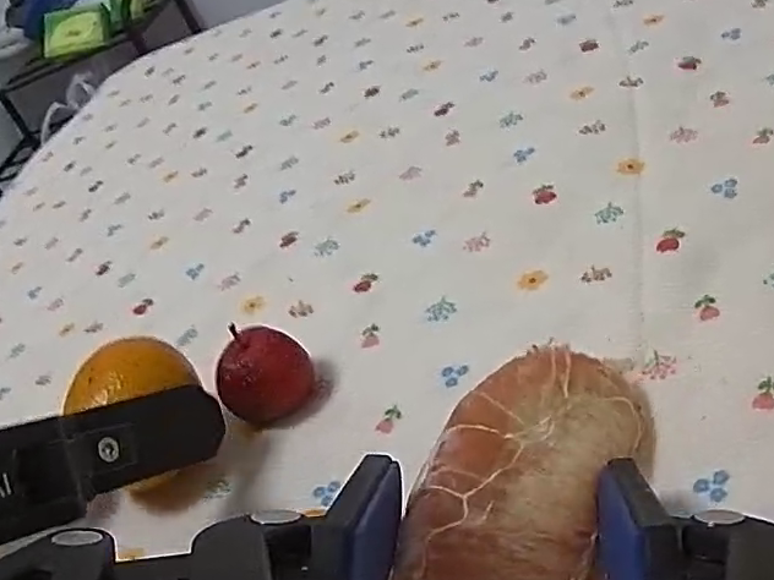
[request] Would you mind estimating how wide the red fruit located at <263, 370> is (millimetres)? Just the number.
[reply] 26
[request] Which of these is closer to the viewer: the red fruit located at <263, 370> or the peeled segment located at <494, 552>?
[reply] peeled segment
